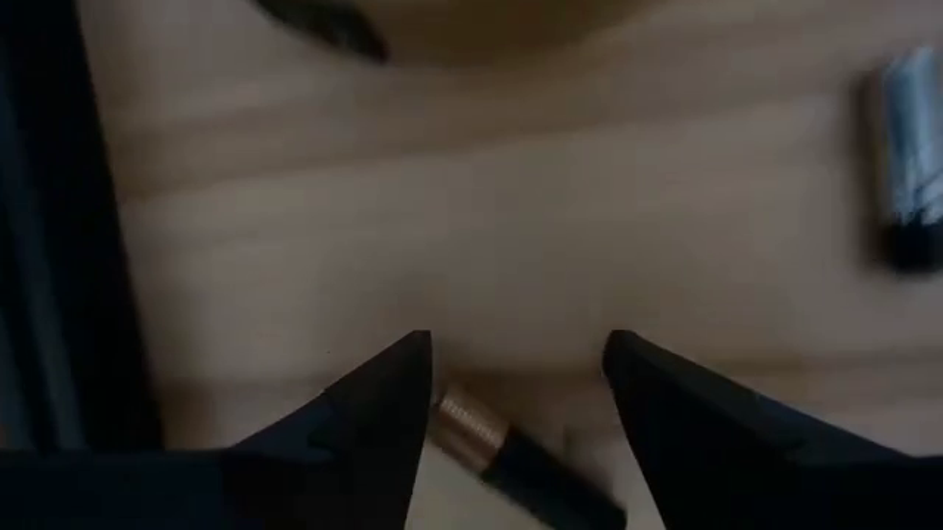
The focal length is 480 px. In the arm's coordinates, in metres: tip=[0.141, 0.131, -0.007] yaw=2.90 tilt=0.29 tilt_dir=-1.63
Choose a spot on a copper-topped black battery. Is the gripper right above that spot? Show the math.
Copper-topped black battery: pixel (501, 457)
Where the gripper would land: (518, 349)
Gap right in the picture ~ -0.004 m
Gap up in the picture ~ -0.023 m
Picture right, in the arm's axes = (cos(yaw), sin(yaw)) = (cos(2.90), sin(2.90)) = (-0.971, 0.239)
Picture up, in the arm's axes = (-sin(yaw), cos(yaw)) = (-0.239, -0.971)
Move = gap right * picture right + gap up * picture up = -0.004 * (-0.971, 0.239) + (-0.023) * (-0.239, -0.971) = (0.009, 0.021) m
Goal = tip + move = (0.141, 0.131) + (0.009, 0.021) = (0.150, 0.152) m
Length of the move = sqrt(0.009**2 + 0.021**2) = 0.023 m
Lined up (within 0.02 m)? 0.023 >= 0.02, so no
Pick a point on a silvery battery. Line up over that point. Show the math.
Silvery battery: pixel (906, 162)
Where the gripper would land: (518, 349)
Gap right in the picture ~ 0.081 m
Gap up in the picture ~ 0.040 m
Picture right, in the arm's axes = (cos(yaw), sin(yaw)) = (cos(2.90), sin(2.90)) = (-0.971, 0.239)
Picture up, in the arm's axes = (-sin(yaw), cos(yaw)) = (-0.239, -0.971)
Move = gap right * picture right + gap up * picture up = 0.081 * (-0.971, 0.239) + 0.040 * (-0.239, -0.971) = (-0.088, -0.019) m
Goal = tip + move = (0.141, 0.131) + (-0.088, -0.019) = (0.053, 0.112) m
Length of the move = sqrt((-0.088)**2 + (-0.019)**2) = 0.090 m
Lined up before the move (within 0.02 m)? 0.090 >= 0.02, so no
